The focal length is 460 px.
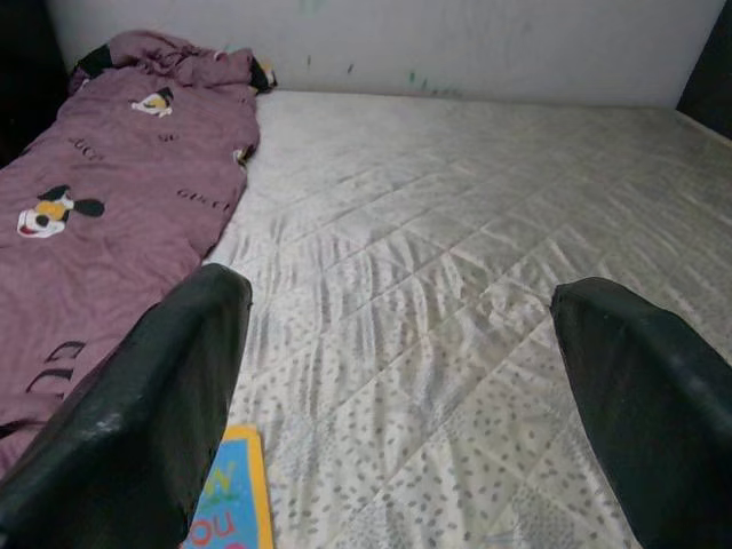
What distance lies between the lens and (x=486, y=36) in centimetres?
130.1

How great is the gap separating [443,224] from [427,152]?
303mm

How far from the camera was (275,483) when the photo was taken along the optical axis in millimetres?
435

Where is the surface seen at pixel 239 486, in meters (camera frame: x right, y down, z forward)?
(-0.117, 0.199, 0.421)

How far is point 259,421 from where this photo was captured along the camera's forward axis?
0.485 meters

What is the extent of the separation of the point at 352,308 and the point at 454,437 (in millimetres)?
221

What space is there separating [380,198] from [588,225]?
0.386 metres

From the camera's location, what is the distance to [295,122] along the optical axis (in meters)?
1.140

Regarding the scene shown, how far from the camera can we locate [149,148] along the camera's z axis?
0.914 m

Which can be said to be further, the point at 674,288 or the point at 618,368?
the point at 674,288

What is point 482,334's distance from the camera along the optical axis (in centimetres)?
60.7

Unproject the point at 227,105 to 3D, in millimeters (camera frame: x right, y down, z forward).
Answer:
(-332, -385, 1093)

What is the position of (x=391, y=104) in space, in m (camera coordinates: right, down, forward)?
(0.068, -0.460, 1.297)

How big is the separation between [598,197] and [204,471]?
1017 millimetres

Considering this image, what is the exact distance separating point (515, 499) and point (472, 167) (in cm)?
72.9

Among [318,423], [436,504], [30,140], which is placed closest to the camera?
[436,504]

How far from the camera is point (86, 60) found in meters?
1.196

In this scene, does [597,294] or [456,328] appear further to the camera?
[456,328]

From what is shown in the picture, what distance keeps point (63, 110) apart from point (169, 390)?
124.6 centimetres

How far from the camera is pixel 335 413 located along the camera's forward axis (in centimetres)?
49.9

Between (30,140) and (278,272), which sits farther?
(30,140)

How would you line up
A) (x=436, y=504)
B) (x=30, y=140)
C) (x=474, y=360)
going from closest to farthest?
1. (x=436, y=504)
2. (x=474, y=360)
3. (x=30, y=140)

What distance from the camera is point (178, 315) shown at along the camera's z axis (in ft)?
0.235
